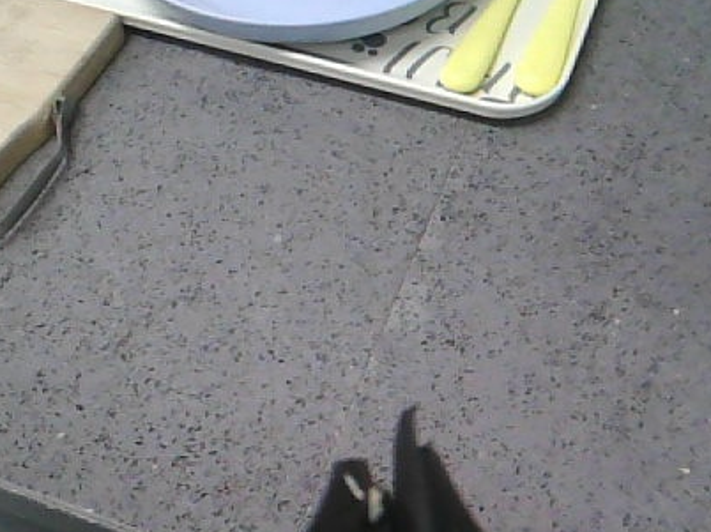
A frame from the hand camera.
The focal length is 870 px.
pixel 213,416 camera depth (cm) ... 34.5
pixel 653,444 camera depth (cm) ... 33.1
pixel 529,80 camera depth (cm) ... 43.7
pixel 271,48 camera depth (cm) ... 44.8
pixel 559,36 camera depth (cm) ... 45.4
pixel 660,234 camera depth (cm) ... 38.9
